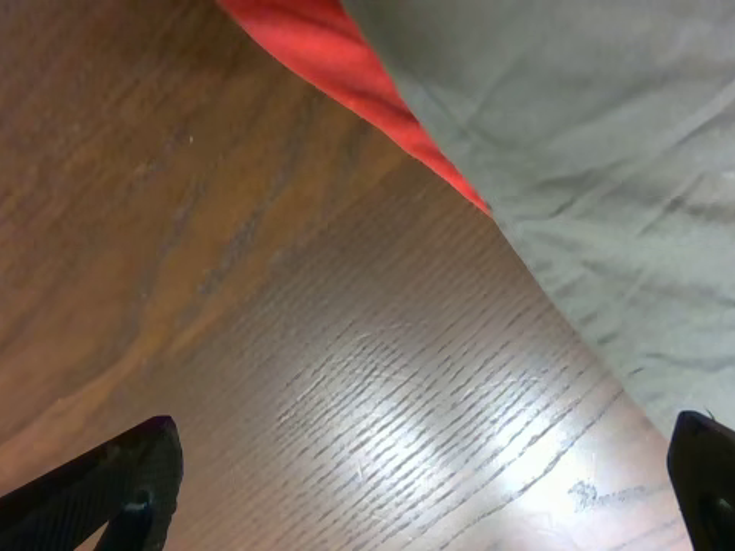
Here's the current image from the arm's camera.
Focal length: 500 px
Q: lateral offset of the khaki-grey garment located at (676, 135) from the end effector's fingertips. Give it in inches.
Just about 3.9 in to the right.
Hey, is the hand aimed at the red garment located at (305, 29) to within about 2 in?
No
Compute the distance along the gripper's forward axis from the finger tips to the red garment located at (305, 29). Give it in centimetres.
About 13.1 cm.
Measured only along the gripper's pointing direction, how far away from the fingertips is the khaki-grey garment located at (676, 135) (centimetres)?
12.7 cm from the fingertips.
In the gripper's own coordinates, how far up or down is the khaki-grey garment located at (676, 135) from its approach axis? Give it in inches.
You'd move 1.6 in up.
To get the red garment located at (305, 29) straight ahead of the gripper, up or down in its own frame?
It's up in the gripper's frame.
